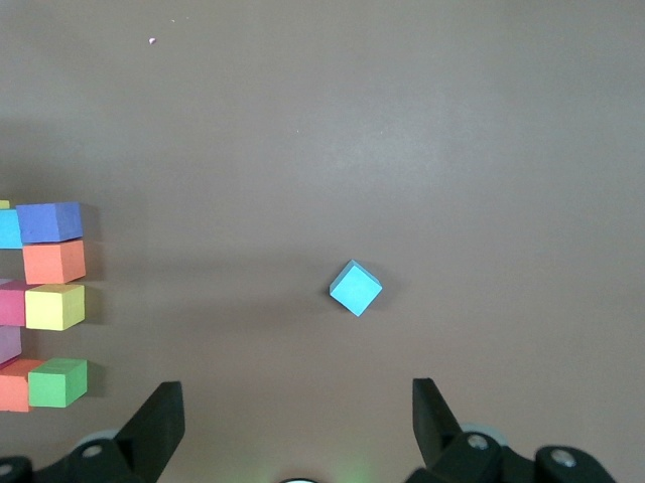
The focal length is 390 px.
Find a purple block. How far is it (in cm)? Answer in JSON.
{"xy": [10, 334], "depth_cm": 65.7}
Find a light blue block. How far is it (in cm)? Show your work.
Location: (10, 226)
Opposite edges: (11, 209), (11, 248)
Size in the image = 248 − 209 = 39 px
Real size ≈ 6.0 cm
Distance = focal length × real size ÷ size in the image = 390 × 6.0 ÷ 39 = 60.0 cm
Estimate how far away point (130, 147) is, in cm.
64.0
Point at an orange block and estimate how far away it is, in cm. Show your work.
Location: (50, 262)
Opposite edges: (52, 244), (56, 283)
Size in the image = √((56 − 52)² + (283 − 244)²) = 39 px
Real size ≈ 6.3 cm
Distance = focal length × real size ÷ size in the image = 390 × 6.3 ÷ 39 = 63.0 cm
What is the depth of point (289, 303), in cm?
67.5
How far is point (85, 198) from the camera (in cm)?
65.2
